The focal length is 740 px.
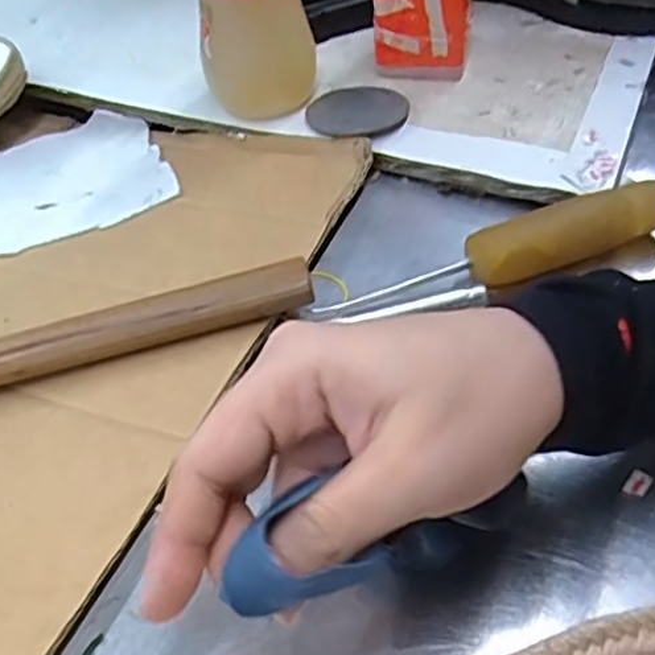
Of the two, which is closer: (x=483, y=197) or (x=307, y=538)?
(x=307, y=538)

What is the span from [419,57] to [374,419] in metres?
0.304

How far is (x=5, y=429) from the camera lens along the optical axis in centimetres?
31.0

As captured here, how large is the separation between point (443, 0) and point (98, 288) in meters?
0.244

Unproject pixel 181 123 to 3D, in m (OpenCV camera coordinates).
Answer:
(-0.088, -0.124, 0.449)

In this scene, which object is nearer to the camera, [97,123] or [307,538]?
[307,538]

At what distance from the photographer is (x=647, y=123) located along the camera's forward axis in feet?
1.407

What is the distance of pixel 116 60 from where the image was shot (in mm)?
493

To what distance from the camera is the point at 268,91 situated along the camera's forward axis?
1.387 feet

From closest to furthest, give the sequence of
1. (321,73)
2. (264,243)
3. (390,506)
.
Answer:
(390,506)
(264,243)
(321,73)

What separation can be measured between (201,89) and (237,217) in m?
0.105

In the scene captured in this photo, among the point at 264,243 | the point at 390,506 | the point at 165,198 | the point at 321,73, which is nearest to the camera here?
the point at 390,506

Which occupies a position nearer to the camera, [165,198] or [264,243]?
[264,243]

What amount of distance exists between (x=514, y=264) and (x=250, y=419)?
0.593ft

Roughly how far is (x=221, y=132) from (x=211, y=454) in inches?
11.39

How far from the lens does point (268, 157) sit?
42.1 cm

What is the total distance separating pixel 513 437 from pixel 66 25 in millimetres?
475

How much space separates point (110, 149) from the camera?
0.464 meters

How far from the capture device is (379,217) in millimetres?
390

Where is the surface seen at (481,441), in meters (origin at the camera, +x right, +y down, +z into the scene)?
(0.039, 0.029, 0.188)

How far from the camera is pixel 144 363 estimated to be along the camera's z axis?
0.322m

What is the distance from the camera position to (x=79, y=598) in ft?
0.820

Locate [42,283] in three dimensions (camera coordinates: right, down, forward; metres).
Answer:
(-0.144, -0.022, 0.379)
